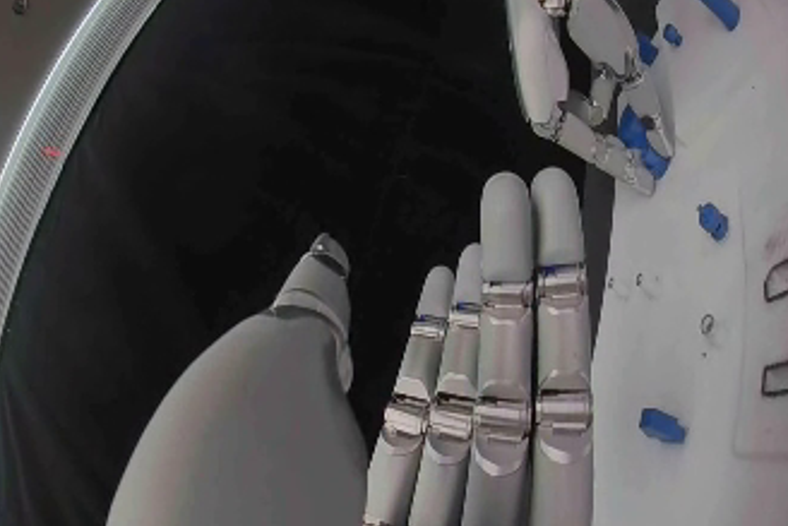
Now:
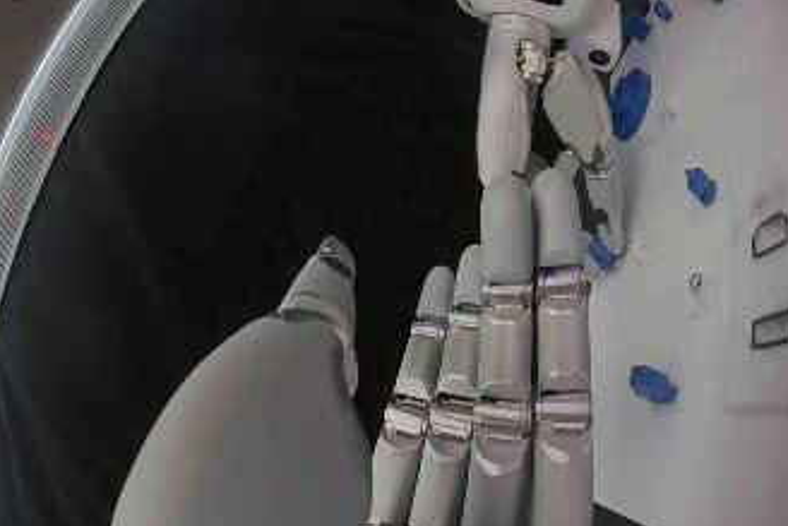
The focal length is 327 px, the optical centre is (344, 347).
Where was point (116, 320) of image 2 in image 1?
[121, 336]
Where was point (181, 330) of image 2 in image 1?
[186, 348]
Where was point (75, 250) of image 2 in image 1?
[81, 265]
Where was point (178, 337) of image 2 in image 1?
[184, 355]
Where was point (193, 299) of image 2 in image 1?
[198, 317]
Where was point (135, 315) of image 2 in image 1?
[141, 332]
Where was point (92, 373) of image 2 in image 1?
[97, 389]
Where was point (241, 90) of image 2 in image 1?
[247, 106]
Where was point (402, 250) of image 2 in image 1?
[408, 271]
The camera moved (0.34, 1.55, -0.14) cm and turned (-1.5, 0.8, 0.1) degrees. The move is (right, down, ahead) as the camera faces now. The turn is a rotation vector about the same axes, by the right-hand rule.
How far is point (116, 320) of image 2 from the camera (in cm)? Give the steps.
Match in image 1: (121, 336)
Lens distortion: too large to triangulate
Estimated depth: about 67.0 cm
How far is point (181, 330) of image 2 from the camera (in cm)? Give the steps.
Match in image 1: (186, 348)
Lens distortion: too large to triangulate
Estimated depth: about 64.3 cm
